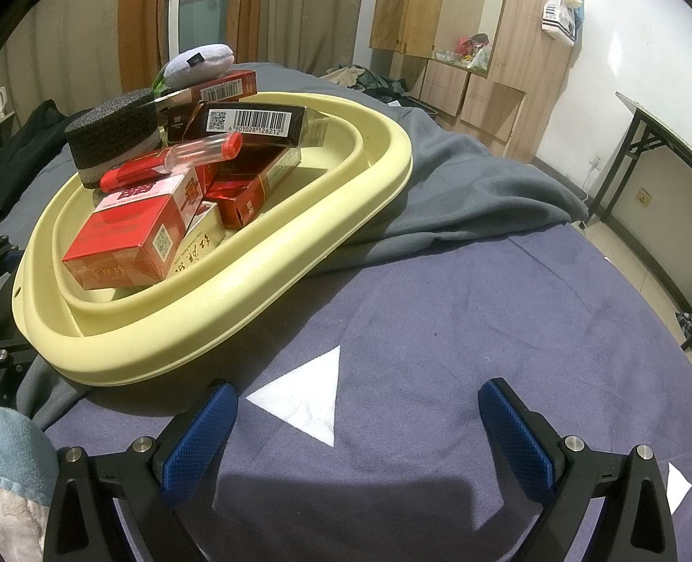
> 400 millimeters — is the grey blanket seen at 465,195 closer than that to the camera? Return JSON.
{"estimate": true}
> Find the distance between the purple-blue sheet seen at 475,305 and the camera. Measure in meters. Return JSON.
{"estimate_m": 0.13}
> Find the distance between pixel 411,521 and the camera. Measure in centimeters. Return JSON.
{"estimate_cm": 7}
